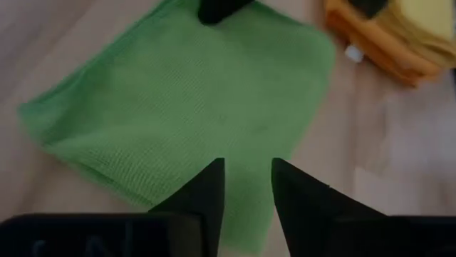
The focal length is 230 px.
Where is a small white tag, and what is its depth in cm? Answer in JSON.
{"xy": [353, 53], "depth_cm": 26.5}
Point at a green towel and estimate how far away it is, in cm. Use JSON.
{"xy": [195, 93], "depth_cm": 16.7}
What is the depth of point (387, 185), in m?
0.221
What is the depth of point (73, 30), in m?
0.148
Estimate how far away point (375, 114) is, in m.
0.249
